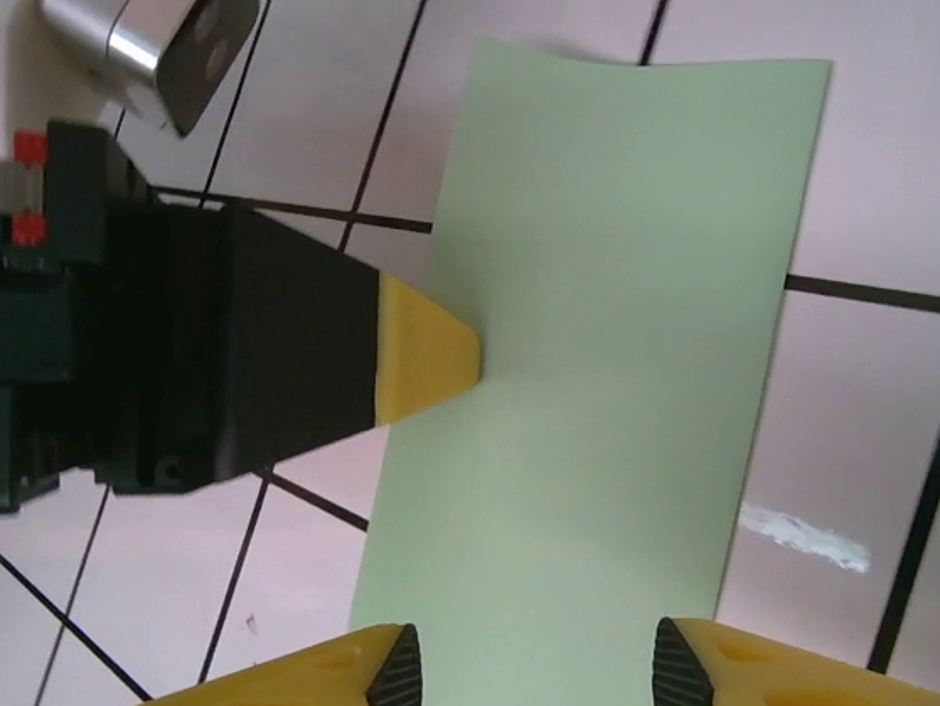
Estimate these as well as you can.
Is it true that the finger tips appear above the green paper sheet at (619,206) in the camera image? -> No
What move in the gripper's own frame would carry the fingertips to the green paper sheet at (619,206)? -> Right 1.0 inches, up 1.6 inches, forward 5.0 inches
